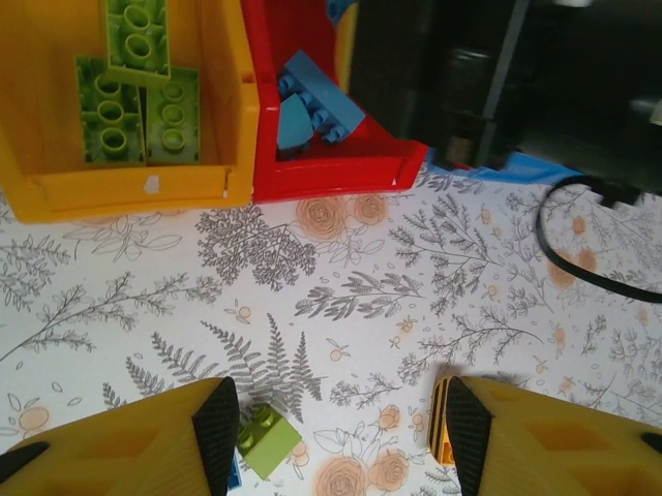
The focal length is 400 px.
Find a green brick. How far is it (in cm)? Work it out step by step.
Position in the image: (269, 439)
Opposite edges: (245, 423), (284, 458)
Size in the image = sqrt((284 - 245)^2 + (458 - 423)^2) = 52 px
True size ≈ 3.1 cm
Distance from the camera = focal length * true size / size in the image = 400 * 3.1 / 52 = 23.8 cm
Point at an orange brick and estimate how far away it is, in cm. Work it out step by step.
Position in the image: (438, 430)
Opposite edges: (441, 379), (441, 464)
Size in the image = 464 - 379 = 85 px
True size ≈ 6.1 cm
Distance from the camera = focal length * true size / size in the image = 400 * 6.1 / 85 = 28.7 cm
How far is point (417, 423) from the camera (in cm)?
31.2
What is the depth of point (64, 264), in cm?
23.0
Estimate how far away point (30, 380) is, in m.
0.217
